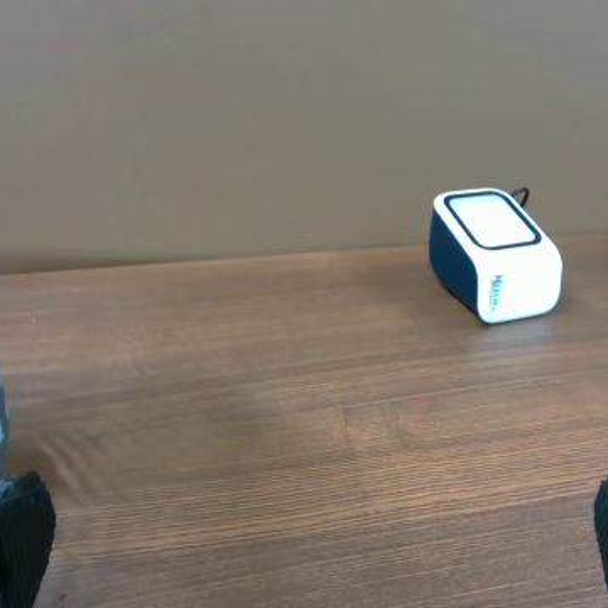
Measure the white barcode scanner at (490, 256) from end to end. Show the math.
Real span ≈ 12.2 cm
Edge pixels: (429, 256), (559, 256)
Apparent span = 559 − 429 = 130 px
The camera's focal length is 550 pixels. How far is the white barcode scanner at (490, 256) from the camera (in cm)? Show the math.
Depth = focal length × real span ÷ apparent span = 550 × 12.2 ÷ 130 = 51.6 cm
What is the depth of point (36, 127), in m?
0.533
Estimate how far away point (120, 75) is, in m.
0.523
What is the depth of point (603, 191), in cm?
67.4
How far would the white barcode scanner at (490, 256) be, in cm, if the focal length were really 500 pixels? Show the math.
Depth = focal length × real span ÷ apparent span = 500 × 12.2 ÷ 130 = 46.9 cm
